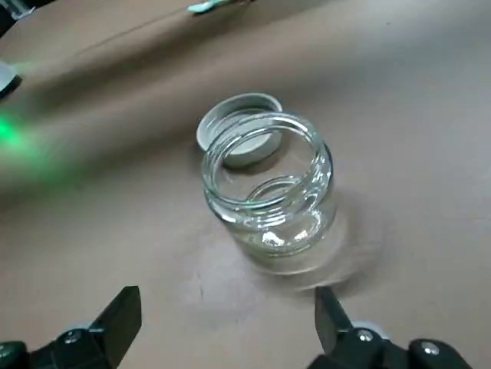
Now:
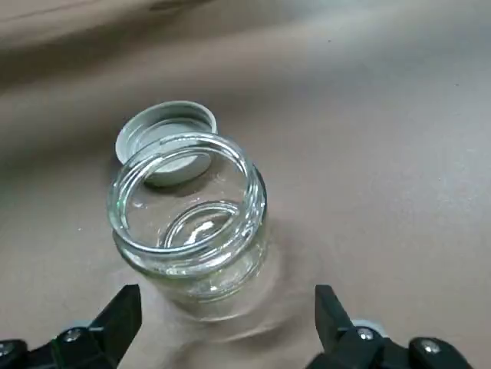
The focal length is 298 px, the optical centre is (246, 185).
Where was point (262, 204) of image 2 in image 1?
[328, 168]
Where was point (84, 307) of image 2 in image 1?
[181, 263]
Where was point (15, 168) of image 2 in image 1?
[121, 160]
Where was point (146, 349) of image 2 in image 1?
[233, 295]
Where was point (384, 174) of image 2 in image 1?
[451, 144]
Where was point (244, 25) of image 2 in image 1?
[304, 19]
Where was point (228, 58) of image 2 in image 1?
[290, 52]
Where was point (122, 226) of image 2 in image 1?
[212, 185]
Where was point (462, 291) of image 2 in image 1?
out of view
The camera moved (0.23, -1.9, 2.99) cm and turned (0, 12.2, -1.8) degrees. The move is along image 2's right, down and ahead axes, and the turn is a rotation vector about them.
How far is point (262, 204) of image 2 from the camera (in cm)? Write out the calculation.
Match in image 1: (328, 168)
Lens distortion: small
Corrected for the turn = (328, 168) rotated by (0, -12.2, 1.8) degrees = (263, 170)
Parallax in y = 170 - 204 = -34 px
Pixels from centre = 170 - 185 = -15 px
Depth = (focal length · move down - pixels from centre · move ahead) / parallax = (298 · (-1.9) - (-15) · 2.99) / (-34) = (-566.2 - (-44.85)) / (-34) = -521.35 / (-34) = 15.3 cm
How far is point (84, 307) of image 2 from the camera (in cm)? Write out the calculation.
Match in image 1: (181, 263)
Lens distortion: small
Corrected for the turn = (181, 263) rotated by (0, -12.2, 1.8) degrees = (107, 266)
Parallax in y = 266 - 307 = -41 px
Pixels from centre = 266 - 185 = 81 px
Depth = (focal length · move down - pixels from centre · move ahead) / parallax = (298 · (-1.9) - 81 · 2.99) / (-41) = (-566.2 - 242.19) / (-41) = -808.39 / (-41) = 19.7 cm
